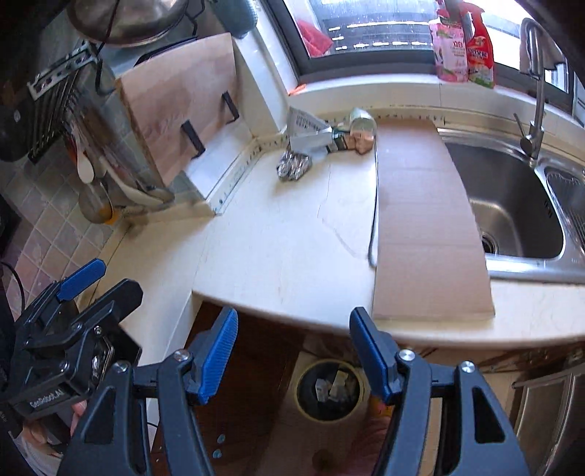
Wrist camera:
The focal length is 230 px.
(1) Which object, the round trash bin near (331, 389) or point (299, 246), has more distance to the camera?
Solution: round trash bin near (331, 389)
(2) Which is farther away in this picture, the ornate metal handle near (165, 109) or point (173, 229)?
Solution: Not in frame
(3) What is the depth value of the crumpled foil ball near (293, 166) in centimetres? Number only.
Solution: 44.8
